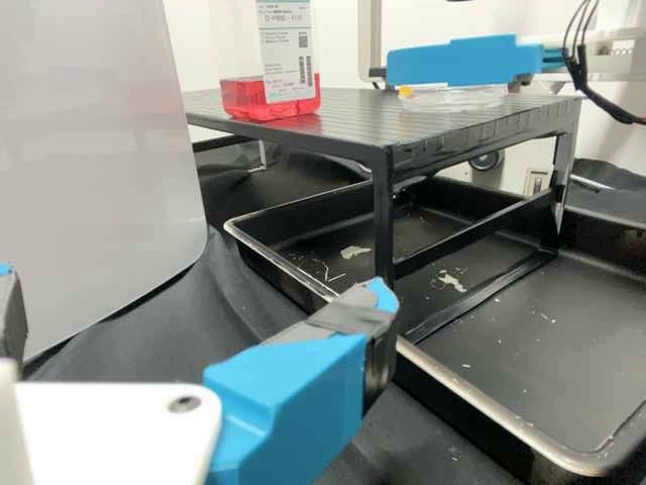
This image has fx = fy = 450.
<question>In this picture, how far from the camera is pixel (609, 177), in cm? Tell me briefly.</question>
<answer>About 65.9 centimetres from the camera.</answer>
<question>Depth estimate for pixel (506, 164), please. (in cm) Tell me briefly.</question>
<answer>Estimated at 58.6 centimetres.</answer>
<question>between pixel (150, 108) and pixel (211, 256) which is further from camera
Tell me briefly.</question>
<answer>Pixel (211, 256), I'd say.</answer>
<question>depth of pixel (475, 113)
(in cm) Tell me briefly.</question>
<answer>34.3 centimetres from the camera.</answer>
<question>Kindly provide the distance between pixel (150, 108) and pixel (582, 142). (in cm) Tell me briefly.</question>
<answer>Somewhere around 66.2 centimetres.</answer>
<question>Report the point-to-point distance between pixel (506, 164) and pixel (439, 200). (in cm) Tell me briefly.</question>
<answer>My estimate is 10.1 centimetres.</answer>
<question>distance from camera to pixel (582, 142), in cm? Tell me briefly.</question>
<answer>It's roughly 73.2 centimetres from the lens.</answer>
